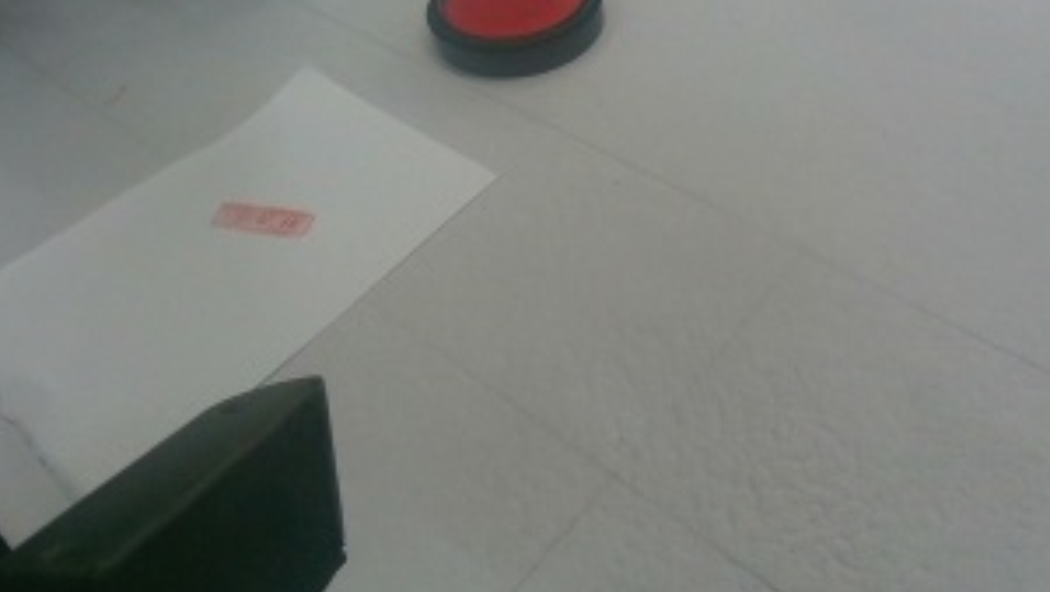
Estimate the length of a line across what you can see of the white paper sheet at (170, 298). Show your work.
Actual size ≈ 15.1 cm
Edges: (1, 408), (422, 136)
Apparent size = √((422 - 1)² + (408 - 136)²) = 501 px
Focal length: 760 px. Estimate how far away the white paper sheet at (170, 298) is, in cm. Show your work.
Depth = focal length · actual size / apparent size = 760 · 15.1 / 501 = 22.9 cm
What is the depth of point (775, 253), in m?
0.232
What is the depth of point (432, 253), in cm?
24.0
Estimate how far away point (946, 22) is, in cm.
28.9
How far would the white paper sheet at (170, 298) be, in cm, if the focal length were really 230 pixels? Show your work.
Depth = focal length · actual size / apparent size = 230 · 15.1 / 501 = 6.9 cm
